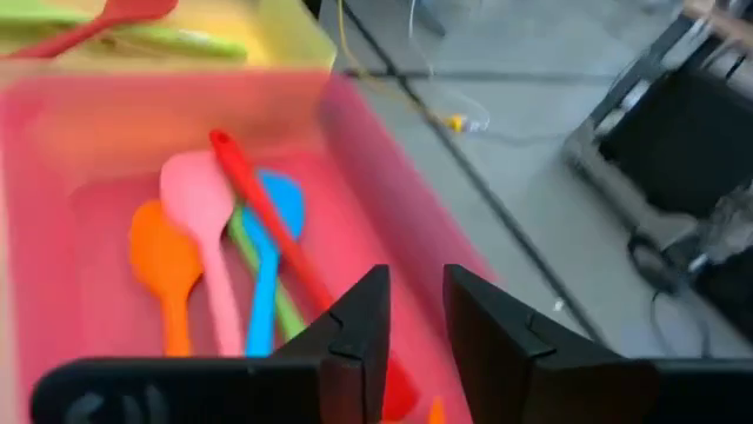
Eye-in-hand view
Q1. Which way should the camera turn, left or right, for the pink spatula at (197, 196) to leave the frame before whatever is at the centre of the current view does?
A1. Right.

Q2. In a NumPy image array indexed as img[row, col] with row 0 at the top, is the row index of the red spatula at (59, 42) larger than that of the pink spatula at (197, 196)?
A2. No.

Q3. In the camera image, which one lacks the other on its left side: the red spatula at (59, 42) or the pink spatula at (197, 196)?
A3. The red spatula.

